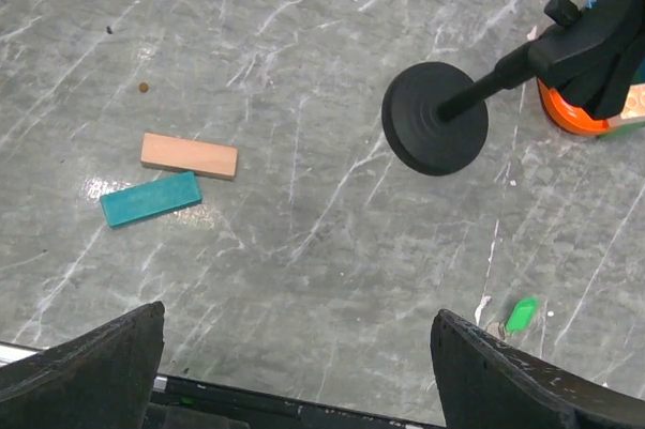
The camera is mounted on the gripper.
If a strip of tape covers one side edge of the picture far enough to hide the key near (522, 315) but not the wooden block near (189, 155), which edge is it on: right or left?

Right.

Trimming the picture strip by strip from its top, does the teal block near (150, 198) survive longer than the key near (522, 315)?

No.

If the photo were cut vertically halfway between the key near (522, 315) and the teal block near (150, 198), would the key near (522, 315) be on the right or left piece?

Right.

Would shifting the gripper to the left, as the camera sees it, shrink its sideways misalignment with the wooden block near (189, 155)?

Yes.

